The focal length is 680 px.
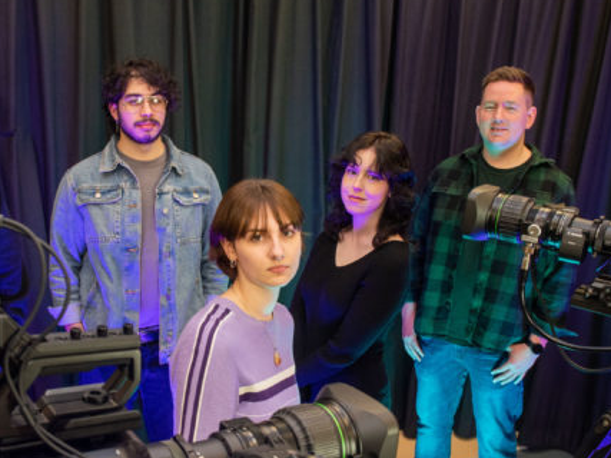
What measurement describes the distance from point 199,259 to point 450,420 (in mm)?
1157

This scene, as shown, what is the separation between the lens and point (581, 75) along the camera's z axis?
326 centimetres

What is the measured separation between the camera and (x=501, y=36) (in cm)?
338

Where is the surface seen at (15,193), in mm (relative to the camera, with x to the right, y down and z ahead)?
(-1215, -150, 2751)

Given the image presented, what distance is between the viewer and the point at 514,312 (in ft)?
8.26

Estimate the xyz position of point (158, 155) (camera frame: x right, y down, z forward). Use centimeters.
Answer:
(-53, -26, 241)

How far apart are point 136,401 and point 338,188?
129 cm

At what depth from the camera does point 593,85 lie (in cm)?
328

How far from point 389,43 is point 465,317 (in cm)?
149

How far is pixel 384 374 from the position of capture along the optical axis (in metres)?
2.27

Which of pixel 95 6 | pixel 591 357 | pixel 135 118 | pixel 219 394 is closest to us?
pixel 219 394

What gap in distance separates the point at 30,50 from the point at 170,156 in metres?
0.90

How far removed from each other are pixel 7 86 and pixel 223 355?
1.83 metres

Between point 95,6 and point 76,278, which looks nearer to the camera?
point 76,278

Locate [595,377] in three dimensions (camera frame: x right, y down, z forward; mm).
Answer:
(1348, 703, 3369)

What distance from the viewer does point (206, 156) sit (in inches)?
126

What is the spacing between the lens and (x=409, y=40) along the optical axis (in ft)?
11.2

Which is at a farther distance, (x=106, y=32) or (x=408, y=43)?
(x=408, y=43)

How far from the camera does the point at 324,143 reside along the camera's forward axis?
340 cm

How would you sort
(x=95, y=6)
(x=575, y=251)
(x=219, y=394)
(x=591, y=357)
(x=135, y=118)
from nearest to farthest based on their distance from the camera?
1. (x=219, y=394)
2. (x=575, y=251)
3. (x=135, y=118)
4. (x=95, y=6)
5. (x=591, y=357)

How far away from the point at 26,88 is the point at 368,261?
163cm

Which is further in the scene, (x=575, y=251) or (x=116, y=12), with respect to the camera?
(x=116, y=12)

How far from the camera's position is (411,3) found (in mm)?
3391
